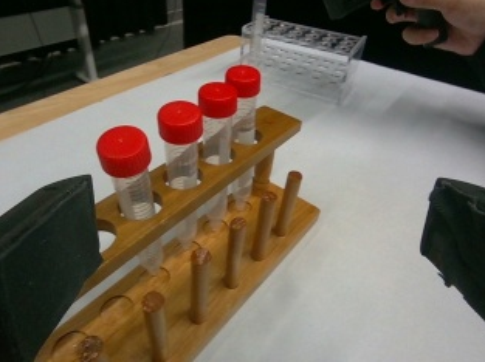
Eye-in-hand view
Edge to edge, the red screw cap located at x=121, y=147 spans 0.020 metres.
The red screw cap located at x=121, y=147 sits 0.136 metres from the camera.
